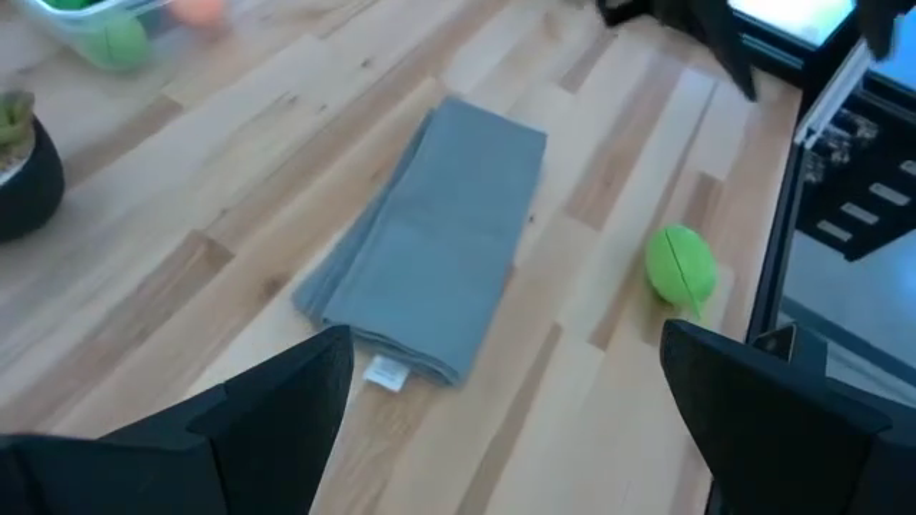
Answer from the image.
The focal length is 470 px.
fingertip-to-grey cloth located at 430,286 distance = 9 inches
